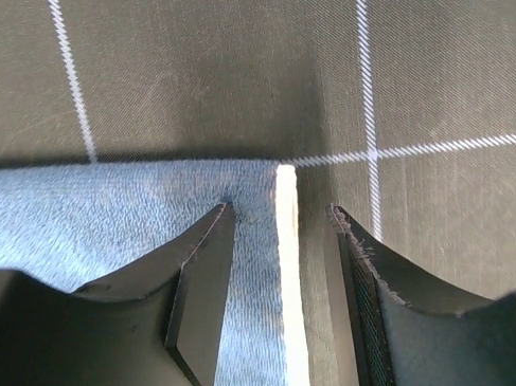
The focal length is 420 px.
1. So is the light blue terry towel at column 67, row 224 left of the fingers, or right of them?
Left, as far as I can tell.
